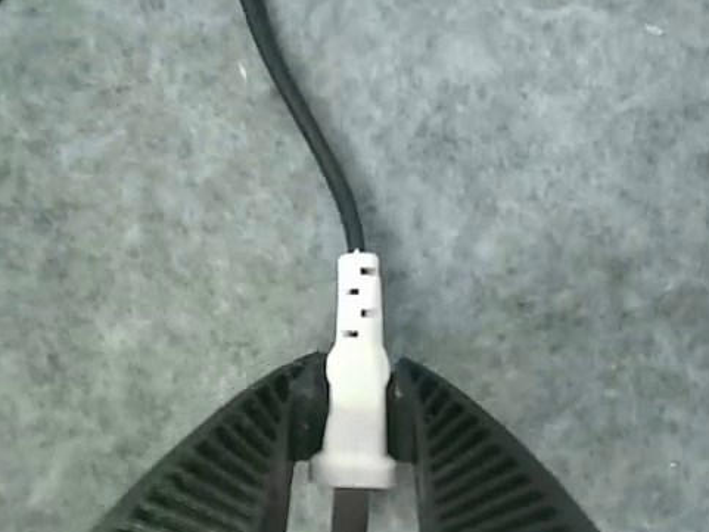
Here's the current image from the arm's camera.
What's the distance from my viewpoint to the two-prong plug at <355, 304>? Answer: about 4.9 in
Hey, which is nearer the camera, point <15, 314> or point <360, 512>? Answer: point <360, 512>
I'd like the distance from the camera to point <581, 401>. Answer: about 5.0 in
Report the point-to-point distance between point <355, 115> and the two-prong plug at <355, 304>. Answer: about 1.5 in
Tell me the distance from the camera to point <355, 115>. Answer: about 5.1 in
